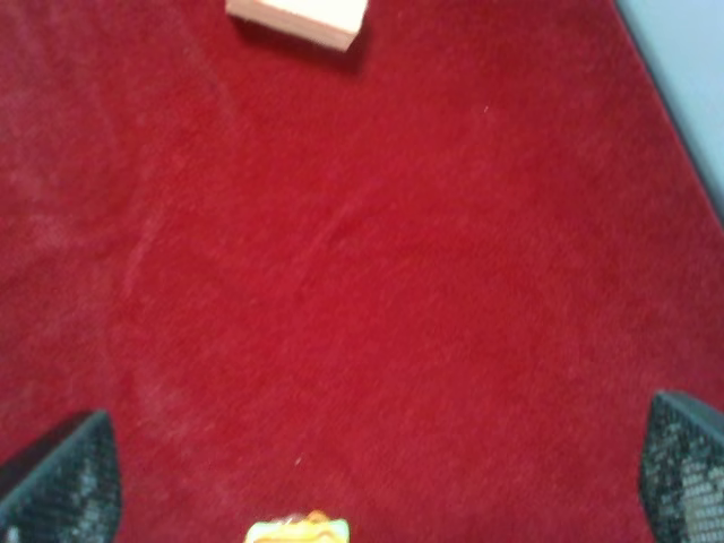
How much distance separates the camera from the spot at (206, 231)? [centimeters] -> About 35.8 cm.
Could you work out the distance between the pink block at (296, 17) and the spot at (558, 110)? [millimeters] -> approx 157 mm
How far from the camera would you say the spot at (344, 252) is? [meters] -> I'd say 0.372 m.
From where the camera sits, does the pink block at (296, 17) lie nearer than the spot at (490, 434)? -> yep
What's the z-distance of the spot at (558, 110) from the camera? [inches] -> It's roughly 15.4 in from the lens.
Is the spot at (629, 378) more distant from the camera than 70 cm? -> nope
